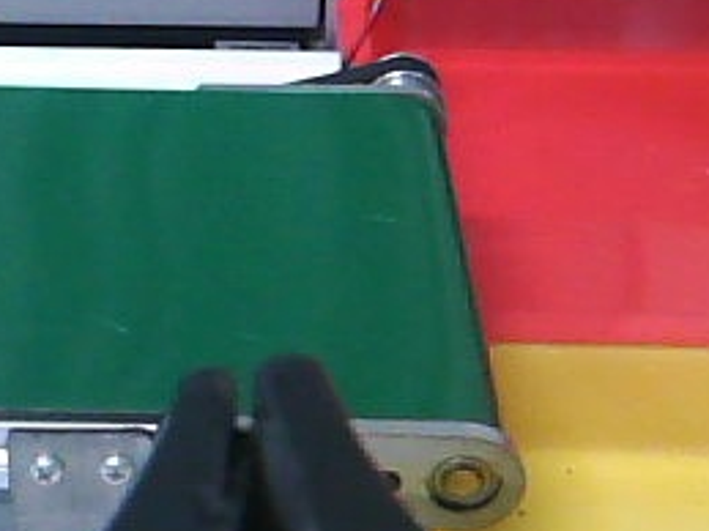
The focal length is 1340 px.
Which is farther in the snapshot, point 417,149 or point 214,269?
point 417,149

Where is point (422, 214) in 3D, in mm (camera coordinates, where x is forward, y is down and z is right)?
(376, -14, 19)

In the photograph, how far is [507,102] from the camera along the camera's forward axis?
0.564 m

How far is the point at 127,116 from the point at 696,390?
0.609ft

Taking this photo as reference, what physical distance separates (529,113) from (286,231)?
0.218 metres

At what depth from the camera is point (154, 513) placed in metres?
0.090

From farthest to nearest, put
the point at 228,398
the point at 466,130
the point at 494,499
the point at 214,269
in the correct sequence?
1. the point at 466,130
2. the point at 214,269
3. the point at 494,499
4. the point at 228,398

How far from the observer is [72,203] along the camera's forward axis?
14.68 inches

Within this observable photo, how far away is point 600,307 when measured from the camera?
45.4cm

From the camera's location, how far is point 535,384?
0.395m

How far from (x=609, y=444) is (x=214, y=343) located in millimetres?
132

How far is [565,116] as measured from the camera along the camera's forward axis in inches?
21.95

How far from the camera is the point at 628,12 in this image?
0.591 meters

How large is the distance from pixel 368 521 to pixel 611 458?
319mm

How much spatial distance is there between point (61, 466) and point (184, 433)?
21.8 centimetres

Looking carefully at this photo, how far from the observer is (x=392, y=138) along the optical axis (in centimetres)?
40.8

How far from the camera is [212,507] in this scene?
0.090m

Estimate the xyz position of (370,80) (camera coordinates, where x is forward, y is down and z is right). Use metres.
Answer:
(0.440, -0.061, 0.006)

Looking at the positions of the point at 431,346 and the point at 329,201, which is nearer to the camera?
the point at 431,346

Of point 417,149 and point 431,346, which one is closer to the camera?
point 431,346

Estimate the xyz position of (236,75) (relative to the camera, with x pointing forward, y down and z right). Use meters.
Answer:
(0.584, -0.084, -0.052)

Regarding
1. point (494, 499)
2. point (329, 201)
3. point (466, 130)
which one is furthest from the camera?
point (466, 130)
